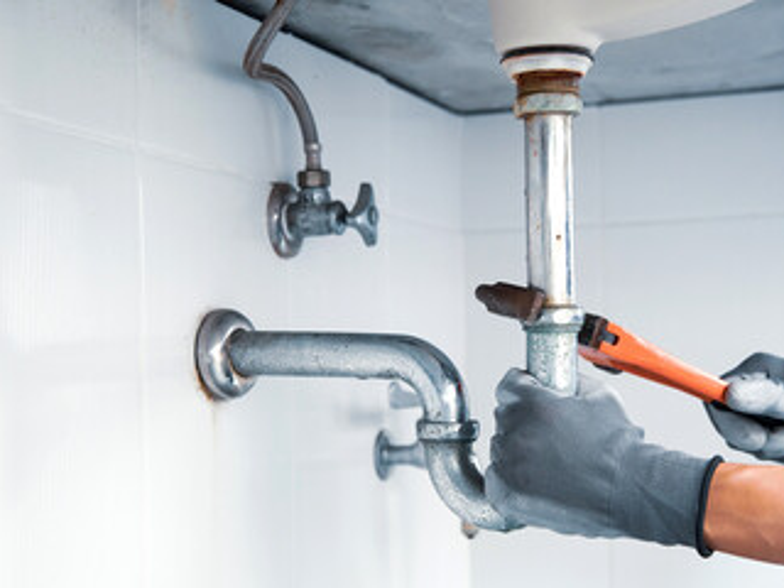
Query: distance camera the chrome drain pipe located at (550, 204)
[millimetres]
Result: 1173 mm.
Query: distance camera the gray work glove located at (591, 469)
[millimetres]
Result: 1149 mm.
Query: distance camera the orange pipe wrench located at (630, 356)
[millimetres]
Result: 1222 mm.
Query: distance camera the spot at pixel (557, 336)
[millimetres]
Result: 1174 mm.
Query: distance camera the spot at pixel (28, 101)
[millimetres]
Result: 1132 mm.
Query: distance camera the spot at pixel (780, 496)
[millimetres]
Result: 1100 mm.
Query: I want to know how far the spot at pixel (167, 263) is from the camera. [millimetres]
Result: 1259 mm.
